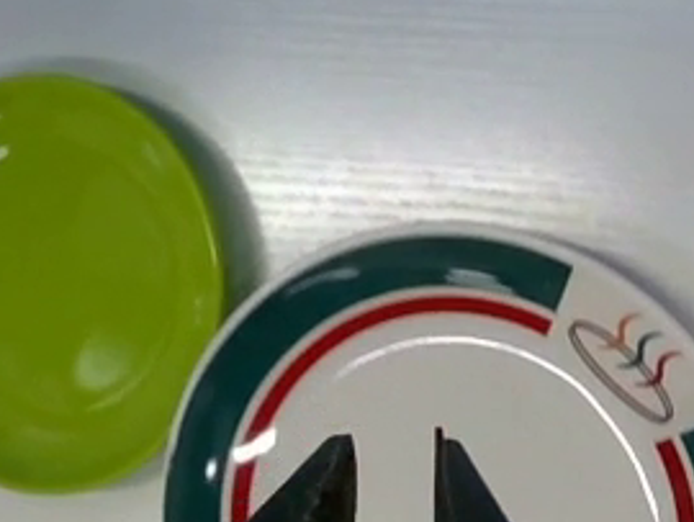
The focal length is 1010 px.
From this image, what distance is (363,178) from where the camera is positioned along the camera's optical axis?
1.121 ft

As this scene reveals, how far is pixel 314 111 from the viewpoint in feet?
1.142

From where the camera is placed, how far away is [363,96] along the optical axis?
0.342m

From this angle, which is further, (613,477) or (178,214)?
(178,214)

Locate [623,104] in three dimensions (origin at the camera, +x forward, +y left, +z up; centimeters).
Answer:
(31.1, -8.6, 4.8)

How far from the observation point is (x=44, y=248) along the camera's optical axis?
0.379 metres

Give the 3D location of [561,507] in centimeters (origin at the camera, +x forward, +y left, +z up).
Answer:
(31.3, -6.8, -7.9)

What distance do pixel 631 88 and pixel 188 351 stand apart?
0.172m

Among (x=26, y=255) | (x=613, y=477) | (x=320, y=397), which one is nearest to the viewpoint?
(x=613, y=477)

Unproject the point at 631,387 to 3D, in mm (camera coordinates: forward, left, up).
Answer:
(299, -86, -38)

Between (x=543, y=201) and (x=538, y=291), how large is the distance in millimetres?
32

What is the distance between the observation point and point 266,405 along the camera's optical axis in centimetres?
34.3

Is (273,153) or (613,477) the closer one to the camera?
(613,477)

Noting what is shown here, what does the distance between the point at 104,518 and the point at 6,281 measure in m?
0.095

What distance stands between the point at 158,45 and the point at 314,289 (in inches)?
4.31

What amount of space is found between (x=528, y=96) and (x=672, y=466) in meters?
0.124

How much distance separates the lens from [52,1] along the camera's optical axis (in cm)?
38.5

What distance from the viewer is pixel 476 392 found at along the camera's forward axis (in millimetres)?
322

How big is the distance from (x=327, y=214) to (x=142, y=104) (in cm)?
8.1

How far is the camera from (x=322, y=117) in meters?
0.347

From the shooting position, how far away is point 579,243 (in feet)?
1.035

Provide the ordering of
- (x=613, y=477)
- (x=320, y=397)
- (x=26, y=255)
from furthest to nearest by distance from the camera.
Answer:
(x=26, y=255)
(x=320, y=397)
(x=613, y=477)
